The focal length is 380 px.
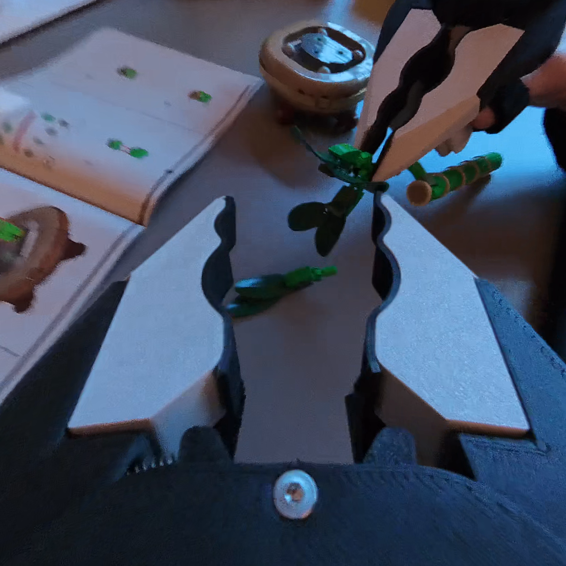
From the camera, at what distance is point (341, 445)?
20.7 centimetres

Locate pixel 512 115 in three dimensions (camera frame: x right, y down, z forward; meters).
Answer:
(0.127, -0.092, 0.188)

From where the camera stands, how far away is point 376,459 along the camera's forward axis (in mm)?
61

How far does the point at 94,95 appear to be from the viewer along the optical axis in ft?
1.029

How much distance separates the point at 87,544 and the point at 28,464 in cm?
2.0

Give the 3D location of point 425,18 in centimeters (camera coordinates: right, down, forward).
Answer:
(8.0, -14.7, 18.6)

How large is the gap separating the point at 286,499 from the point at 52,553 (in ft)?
0.094

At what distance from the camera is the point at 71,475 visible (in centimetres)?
6.3

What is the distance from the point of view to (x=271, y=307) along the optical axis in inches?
9.41

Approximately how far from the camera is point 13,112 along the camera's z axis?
280mm

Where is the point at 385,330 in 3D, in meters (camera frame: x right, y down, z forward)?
(0.022, 0.009, 0.079)

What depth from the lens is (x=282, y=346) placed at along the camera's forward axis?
22.9 cm

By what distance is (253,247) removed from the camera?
258 mm

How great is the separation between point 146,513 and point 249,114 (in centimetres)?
32.0

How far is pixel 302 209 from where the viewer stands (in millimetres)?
203
